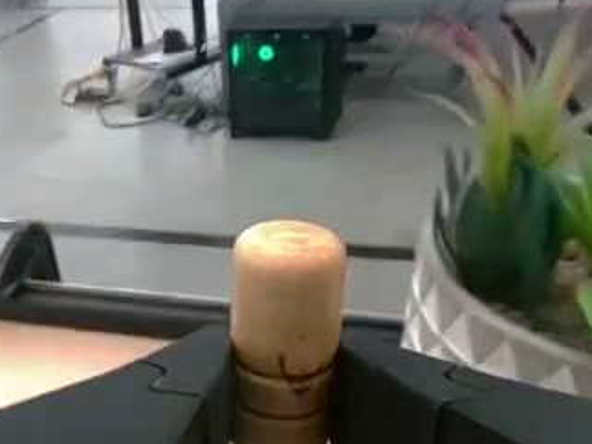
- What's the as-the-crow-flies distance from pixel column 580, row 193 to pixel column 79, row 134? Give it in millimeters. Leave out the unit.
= 2812
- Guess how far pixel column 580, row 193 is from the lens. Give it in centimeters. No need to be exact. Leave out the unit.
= 19
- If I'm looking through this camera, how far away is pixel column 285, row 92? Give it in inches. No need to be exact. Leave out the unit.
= 104
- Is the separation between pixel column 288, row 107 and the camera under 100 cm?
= No
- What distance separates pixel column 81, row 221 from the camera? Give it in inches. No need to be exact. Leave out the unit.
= 82
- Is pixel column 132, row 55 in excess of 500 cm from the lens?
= No
